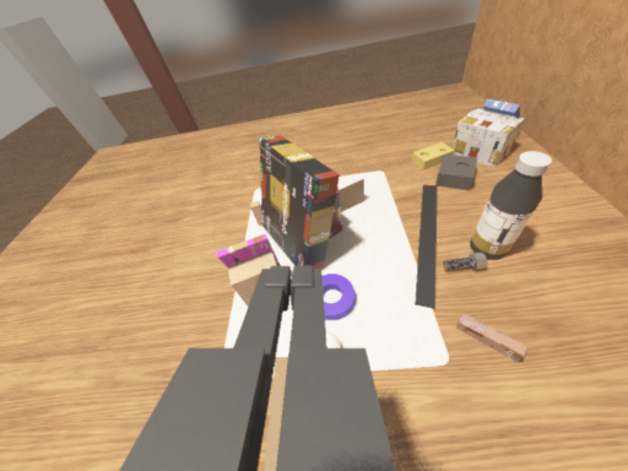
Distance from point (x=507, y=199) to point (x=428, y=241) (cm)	13.5
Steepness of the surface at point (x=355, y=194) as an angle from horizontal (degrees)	90
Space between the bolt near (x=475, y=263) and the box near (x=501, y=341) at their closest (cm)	7.2
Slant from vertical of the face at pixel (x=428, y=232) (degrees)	90
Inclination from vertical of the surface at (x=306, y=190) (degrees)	18
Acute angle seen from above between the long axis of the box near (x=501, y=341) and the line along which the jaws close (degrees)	40
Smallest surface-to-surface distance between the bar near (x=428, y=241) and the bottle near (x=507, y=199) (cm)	5.1
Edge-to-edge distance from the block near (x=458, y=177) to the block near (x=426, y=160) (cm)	1.0
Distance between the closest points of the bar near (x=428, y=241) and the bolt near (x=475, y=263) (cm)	1.0
